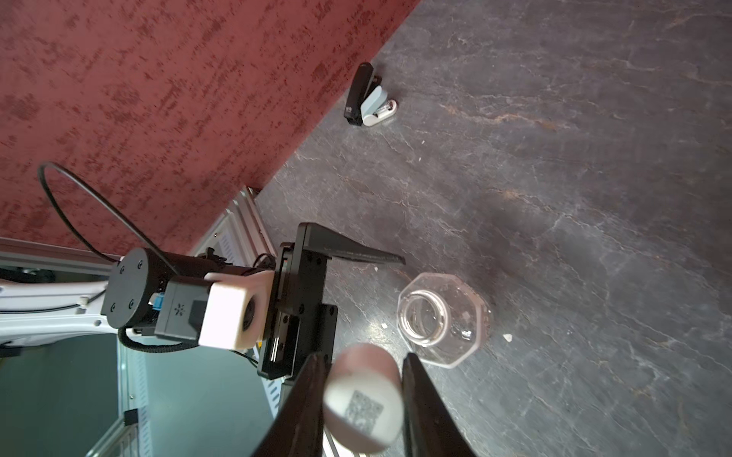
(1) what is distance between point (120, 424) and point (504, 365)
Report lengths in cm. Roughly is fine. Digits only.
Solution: 82
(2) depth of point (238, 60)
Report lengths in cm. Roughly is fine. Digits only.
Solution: 47
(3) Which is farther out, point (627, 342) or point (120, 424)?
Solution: point (120, 424)
